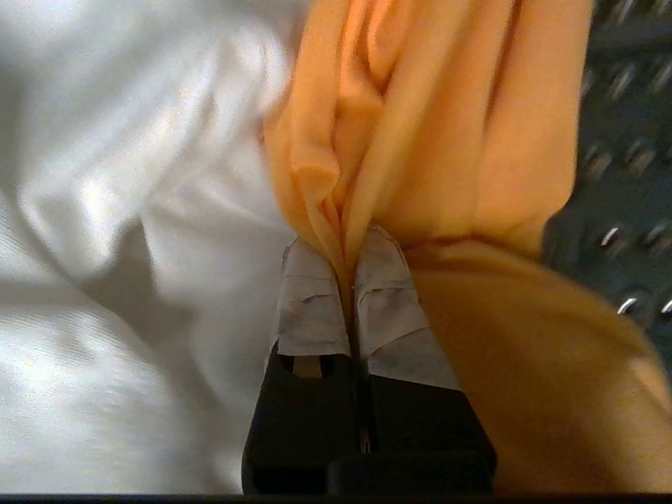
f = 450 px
[request] Tell me the distance between the surface at column 365, row 159 and the surface at column 204, row 188. Answer in m.
[reply] 0.048
[request] Distance of the surface at column 330, row 24 from the lens (m)?
[reply] 0.119
[request] Tell me the distance from the camera to the orange garment at column 427, row 140. Answer in m.
[reply] 0.129
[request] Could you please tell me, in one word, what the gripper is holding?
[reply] Fabric
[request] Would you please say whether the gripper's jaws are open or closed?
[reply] Closed, or nearly so
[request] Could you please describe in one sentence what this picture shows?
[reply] A black gripper with grey tape on its fingertips is pinching a fold of orange fabric, with white fabric to the left and a dark surface dotted with shiny spots to the right.
